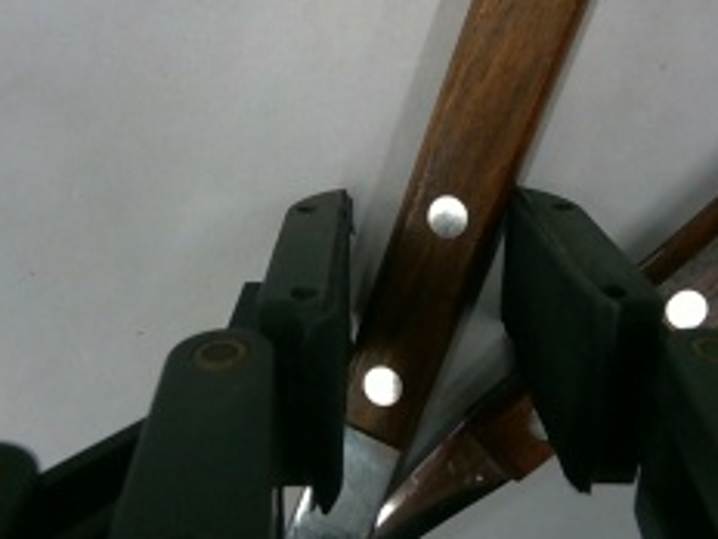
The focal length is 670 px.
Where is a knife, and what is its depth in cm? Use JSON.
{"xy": [493, 91], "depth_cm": 8.6}
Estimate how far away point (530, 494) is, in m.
0.116
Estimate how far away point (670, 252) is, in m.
0.091
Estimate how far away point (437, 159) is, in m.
0.088
